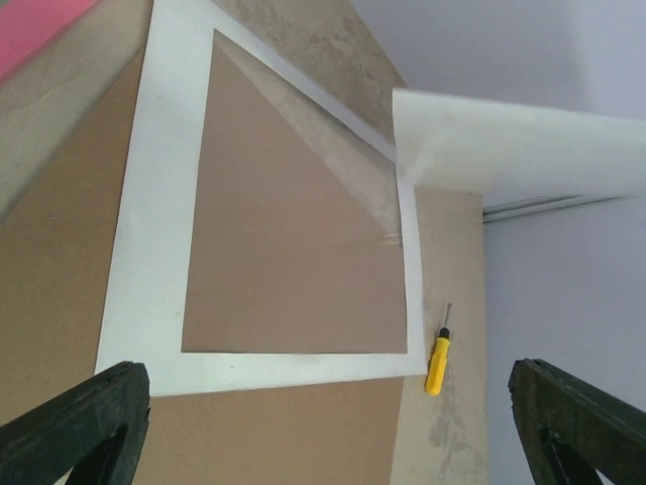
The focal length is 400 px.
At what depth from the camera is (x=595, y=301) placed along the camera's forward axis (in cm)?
70.3

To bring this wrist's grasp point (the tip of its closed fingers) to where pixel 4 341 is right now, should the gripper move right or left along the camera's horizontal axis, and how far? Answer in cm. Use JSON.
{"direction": "left", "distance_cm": 15.2}

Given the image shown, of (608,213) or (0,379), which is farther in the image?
(608,213)

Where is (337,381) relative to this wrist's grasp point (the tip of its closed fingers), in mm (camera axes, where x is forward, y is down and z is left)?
(271, 94, -11)

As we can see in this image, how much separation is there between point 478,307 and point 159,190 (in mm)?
614

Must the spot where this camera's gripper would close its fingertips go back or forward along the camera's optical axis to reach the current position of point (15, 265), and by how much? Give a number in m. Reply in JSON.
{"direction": "forward", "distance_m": 0.097}

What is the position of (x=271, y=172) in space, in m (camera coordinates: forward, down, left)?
(0.345, -0.062, 0.047)

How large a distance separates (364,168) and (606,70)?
0.388 m

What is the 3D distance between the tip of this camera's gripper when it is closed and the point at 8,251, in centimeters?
18.6

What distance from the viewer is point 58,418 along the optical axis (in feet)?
0.215

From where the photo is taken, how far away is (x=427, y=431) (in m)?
0.489

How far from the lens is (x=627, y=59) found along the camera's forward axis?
20.83 inches

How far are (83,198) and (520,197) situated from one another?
843 millimetres

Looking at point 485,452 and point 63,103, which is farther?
point 485,452

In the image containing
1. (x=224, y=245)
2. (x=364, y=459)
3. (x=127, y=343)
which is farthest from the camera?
(x=364, y=459)

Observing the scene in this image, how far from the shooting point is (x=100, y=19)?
248mm

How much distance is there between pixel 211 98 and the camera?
307 millimetres

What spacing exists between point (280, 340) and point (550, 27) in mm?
525

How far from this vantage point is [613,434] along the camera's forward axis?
0.061 m

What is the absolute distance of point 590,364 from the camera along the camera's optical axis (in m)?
0.666

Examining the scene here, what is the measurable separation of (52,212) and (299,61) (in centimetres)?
29.0

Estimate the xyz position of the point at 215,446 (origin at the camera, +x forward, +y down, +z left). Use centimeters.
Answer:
(25.9, 13.4, 7.2)

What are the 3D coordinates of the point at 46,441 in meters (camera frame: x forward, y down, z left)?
(0.063, 0.032, 0.045)

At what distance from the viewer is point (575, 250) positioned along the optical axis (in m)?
0.760

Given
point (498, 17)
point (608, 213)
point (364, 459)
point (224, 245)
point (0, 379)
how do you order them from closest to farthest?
point (0, 379), point (224, 245), point (364, 459), point (498, 17), point (608, 213)

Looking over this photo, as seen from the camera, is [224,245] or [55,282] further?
[224,245]

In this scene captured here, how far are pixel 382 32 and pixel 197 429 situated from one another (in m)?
0.541
